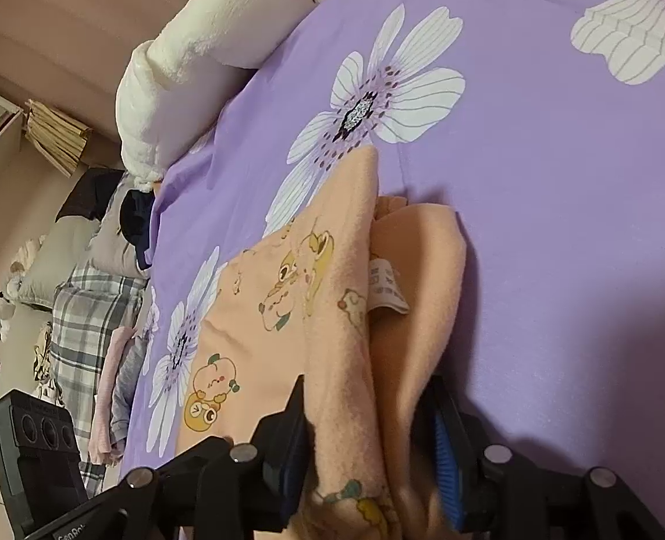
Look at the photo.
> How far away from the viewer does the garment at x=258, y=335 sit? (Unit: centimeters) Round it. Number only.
19
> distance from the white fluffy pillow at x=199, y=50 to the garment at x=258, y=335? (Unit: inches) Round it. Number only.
16
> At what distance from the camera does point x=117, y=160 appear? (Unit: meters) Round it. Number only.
1.50
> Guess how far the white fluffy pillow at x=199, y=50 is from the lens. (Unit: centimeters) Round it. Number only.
38
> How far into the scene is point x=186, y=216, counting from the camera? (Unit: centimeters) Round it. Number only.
57
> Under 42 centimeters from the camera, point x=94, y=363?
Nope
